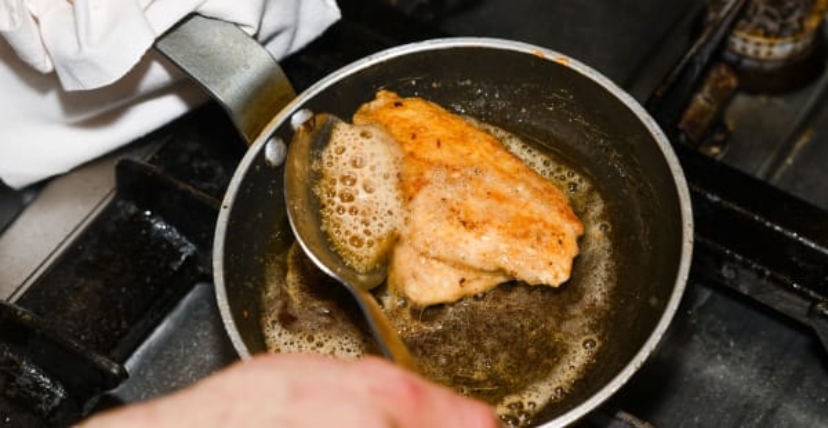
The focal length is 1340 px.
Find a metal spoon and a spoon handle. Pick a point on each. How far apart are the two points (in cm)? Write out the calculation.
Metal spoon: at (318, 238), depth ≈ 55.4 cm
Spoon handle: at (384, 332), depth ≈ 49.6 cm
Gap in the image plane ≈ 4.4 cm
Depth gap = 55.4 - 49.6 = 5.8 cm
Distance = sqrt(gap in the image plane^2 + depth gap^2) = sqrt(4.4^2 + 5.8^2) = 7.3 cm
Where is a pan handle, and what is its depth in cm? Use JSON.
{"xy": [229, 71], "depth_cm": 54.1}
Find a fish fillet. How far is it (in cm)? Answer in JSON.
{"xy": [469, 207], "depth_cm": 55.9}
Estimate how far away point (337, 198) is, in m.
0.568
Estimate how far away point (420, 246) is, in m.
0.556
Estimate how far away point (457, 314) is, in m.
0.569
